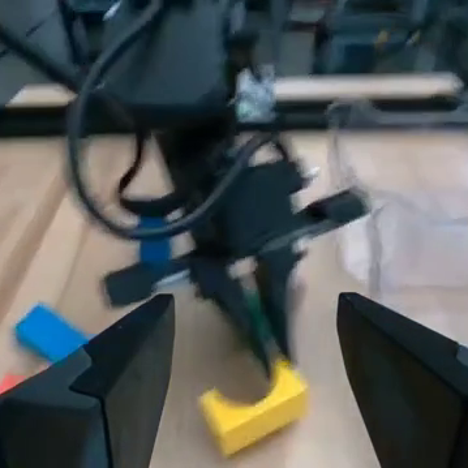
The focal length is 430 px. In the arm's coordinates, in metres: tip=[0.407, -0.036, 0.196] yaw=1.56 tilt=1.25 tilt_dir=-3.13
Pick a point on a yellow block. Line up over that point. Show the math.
Yellow block: pixel (241, 423)
Spot straight below the gripper: below the picture
Gap right in the picture ≈ -0.008 m
Gap up in the picture ≈ 0.056 m
Picture right, in the arm's axes = (cos(yaw), sin(yaw)) = (cos(1.56), sin(1.56)) = (0.011, 1.000)
Picture up, in the arm's axes = (-sin(yaw), cos(yaw)) = (-1.000, 0.011)
Move = gap right × picture right + gap up × picture up = -0.008 × (0.011, 1.000) + 0.056 × (-1.000, 0.011) = (-0.056, -0.007) m
Goal = tip + move = (0.407, -0.036) + (-0.056, -0.007) = (0.351, -0.043) m
Length of the move = √((-0.056)² + (-0.007)²) = 0.056 m
Already lined up (within 0.02 m)? 0.056 ≥ 0.02, so no
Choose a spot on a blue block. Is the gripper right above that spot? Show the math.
Blue block: pixel (47, 334)
Spot straight below the gripper: below the picture
Gap right in the picture ≈ -0.156 m
Gap up in the picture ≈ 0.134 m
Picture right, in the arm's axes = (cos(yaw), sin(yaw)) = (cos(1.56), sin(1.56)) = (0.011, 1.000)
Picture up, in the arm's axes = (-sin(yaw), cos(yaw)) = (-1.000, 0.011)
Move = gap right × picture right + gap up × picture up = -0.156 × (0.011, 1.000) + 0.134 × (-1.000, 0.011) = (-0.136, -0.155) m
Goal = tip + move = (0.407, -0.036) + (-0.136, -0.155) = (0.271, -0.191) m
Length of the move = √((-0.136)² + (-0.155)²) = 0.206 m
Lined up (within 0.02 m)? 0.206 ≥ 0.02, so no
